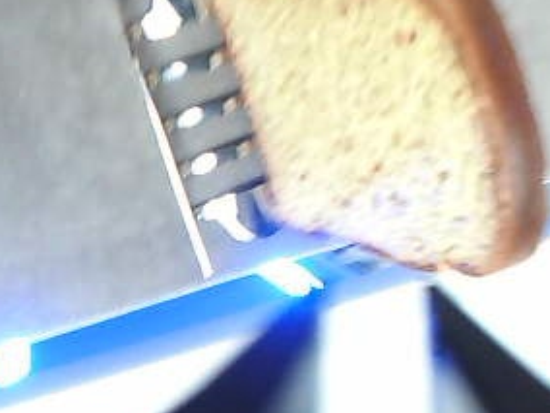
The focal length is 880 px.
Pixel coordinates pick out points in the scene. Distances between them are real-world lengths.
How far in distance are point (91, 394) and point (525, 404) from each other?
0.06 metres

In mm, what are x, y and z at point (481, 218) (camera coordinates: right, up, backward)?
(59, -4, -247)

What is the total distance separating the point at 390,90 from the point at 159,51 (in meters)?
0.11

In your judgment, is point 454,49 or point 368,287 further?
point 368,287

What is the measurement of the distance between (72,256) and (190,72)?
0.08 metres

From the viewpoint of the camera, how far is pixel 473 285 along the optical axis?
1.402 feet

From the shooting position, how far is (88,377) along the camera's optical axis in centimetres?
10.4

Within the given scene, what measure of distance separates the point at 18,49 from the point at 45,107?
0.02 m

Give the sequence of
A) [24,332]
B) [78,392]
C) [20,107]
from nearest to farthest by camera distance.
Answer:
1. [78,392]
2. [20,107]
3. [24,332]

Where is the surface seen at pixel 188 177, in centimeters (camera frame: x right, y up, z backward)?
(-3.4, 1.2, -35.2)

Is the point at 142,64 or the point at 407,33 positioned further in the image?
the point at 142,64

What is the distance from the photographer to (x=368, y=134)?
28.1 centimetres

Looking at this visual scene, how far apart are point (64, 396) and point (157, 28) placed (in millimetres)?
248

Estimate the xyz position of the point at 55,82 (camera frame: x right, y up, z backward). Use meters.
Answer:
(-0.078, 0.045, -0.324)

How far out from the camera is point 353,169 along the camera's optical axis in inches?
11.77

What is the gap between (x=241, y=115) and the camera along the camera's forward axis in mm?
353

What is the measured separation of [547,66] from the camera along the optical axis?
0.40 meters

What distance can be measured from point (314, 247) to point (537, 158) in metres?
0.16

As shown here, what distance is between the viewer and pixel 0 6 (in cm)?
31.1

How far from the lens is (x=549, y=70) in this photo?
39.8 centimetres

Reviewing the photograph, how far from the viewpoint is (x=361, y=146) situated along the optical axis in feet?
0.95

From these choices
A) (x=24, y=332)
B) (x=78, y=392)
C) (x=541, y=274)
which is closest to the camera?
(x=78, y=392)
